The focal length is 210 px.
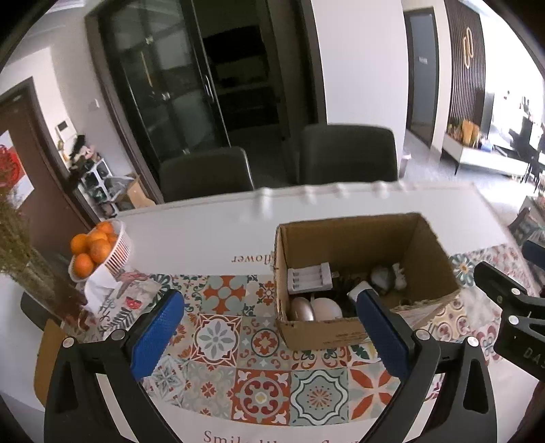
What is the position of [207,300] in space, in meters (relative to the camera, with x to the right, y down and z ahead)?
(-0.128, 0.141, 0.403)

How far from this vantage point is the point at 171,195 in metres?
0.728

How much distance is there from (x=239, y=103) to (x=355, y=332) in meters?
3.305

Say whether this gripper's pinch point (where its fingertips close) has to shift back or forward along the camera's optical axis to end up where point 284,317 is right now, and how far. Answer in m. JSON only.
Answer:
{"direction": "forward", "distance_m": 0.083}

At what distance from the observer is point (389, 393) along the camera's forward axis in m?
0.218

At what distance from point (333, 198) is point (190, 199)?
1.541 ft

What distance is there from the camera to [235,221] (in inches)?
21.93

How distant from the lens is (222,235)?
1.732ft

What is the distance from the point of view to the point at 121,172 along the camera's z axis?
151.4 centimetres

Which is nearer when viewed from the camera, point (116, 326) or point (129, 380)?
point (129, 380)

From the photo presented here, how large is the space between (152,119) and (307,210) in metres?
1.531

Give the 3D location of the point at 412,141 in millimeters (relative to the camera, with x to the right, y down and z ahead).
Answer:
(2074, -1309, 2330)

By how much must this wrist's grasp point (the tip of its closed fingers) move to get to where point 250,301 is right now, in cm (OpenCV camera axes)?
(-3.9, 10.0, 25.8)

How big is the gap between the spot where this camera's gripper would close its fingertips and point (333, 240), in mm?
210

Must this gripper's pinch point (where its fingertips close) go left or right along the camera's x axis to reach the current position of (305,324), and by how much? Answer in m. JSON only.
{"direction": "right", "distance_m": 0.036}

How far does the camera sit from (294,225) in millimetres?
299

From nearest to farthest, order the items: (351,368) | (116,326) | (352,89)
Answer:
(351,368), (116,326), (352,89)

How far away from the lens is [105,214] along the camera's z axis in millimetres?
1572

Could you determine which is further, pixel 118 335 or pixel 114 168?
pixel 114 168

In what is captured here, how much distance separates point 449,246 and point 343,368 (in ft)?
1.250

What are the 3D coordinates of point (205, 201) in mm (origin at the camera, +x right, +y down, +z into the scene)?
(-209, -96, 647)

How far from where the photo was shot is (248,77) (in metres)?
2.415

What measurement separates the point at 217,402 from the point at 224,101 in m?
3.391

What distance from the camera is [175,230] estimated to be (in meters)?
0.577

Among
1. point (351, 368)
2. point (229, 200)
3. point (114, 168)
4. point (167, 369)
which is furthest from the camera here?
point (114, 168)

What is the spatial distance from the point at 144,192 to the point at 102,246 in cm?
149.7
